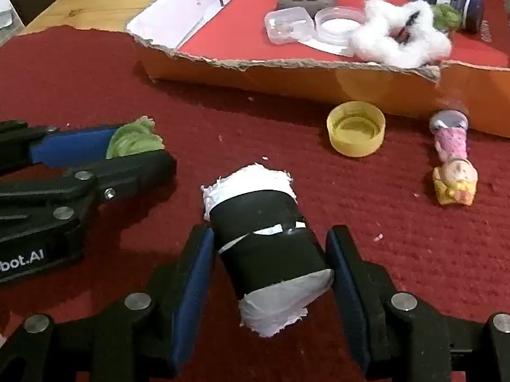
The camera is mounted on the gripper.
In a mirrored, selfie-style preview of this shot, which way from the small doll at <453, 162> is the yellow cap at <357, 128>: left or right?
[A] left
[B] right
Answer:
B
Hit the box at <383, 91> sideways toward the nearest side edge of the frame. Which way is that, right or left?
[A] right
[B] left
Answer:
A
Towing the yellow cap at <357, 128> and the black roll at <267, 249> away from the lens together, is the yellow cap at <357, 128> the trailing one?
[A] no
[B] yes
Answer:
A
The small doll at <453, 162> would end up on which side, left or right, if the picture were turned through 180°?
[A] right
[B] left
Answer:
B
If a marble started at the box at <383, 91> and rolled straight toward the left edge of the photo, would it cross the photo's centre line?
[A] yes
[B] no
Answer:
A
